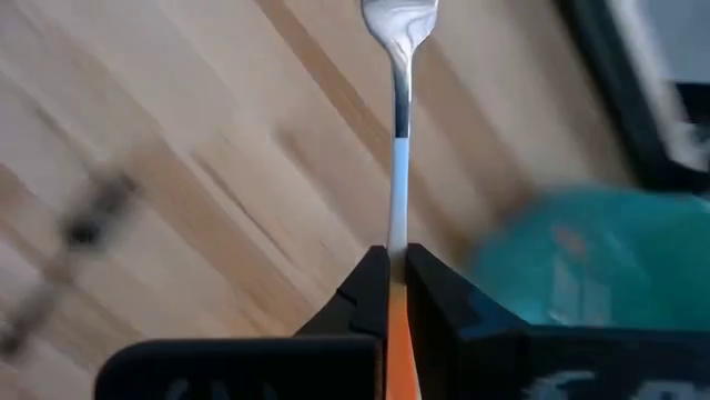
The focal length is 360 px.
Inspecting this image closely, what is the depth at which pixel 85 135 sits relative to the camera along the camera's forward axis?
0.214 metres

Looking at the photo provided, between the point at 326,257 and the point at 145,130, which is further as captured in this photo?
the point at 326,257

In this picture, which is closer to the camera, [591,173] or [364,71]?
[364,71]

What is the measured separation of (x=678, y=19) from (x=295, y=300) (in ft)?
1.095

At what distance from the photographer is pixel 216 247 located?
246mm

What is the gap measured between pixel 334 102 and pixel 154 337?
0.215 m

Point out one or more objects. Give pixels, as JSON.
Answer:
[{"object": "utensil", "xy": [396, 167]}]

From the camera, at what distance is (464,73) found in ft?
0.741

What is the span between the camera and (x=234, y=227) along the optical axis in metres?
0.243

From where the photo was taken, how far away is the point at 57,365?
0.860 feet

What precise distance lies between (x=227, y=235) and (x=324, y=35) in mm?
142

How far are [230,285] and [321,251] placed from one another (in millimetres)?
70

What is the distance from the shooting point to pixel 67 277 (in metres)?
0.241

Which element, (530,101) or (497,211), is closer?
(530,101)

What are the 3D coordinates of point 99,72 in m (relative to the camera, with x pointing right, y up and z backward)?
(-0.150, 0.074, -0.204)

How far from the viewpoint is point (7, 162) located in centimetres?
21.4

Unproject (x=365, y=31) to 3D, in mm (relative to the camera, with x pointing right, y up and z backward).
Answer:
(2, 100, -212)

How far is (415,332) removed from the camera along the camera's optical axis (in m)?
0.085
